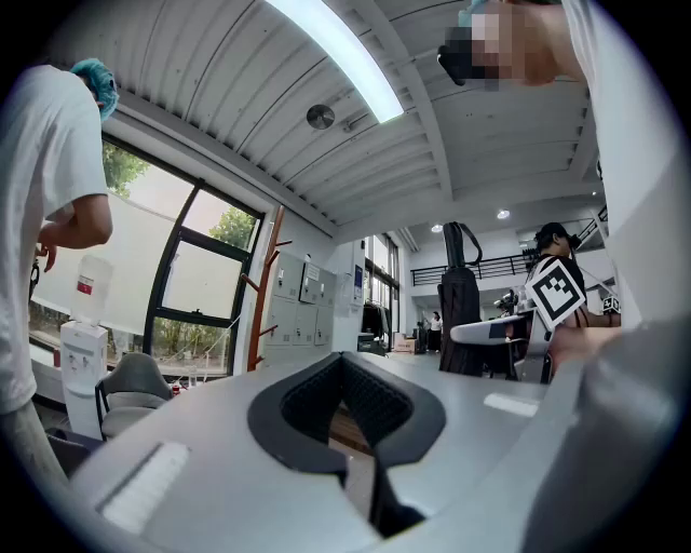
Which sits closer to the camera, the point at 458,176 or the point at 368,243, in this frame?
The point at 458,176.
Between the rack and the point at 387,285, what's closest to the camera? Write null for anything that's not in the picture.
The rack.
